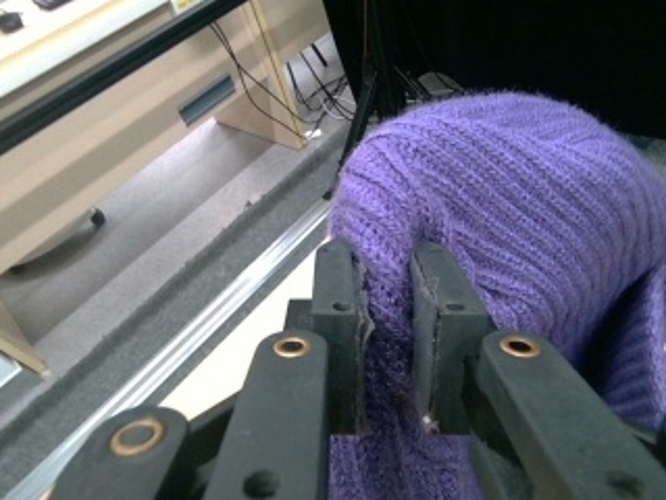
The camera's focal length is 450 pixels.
From where this photo was taken, how far away is pixel (238, 292)?
54 in.
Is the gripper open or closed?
Partly closed, with fabric between the jaws.
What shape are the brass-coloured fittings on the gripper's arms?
They are round rings.
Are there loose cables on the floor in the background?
Yes, there are some loose cables on the floor near the desk.
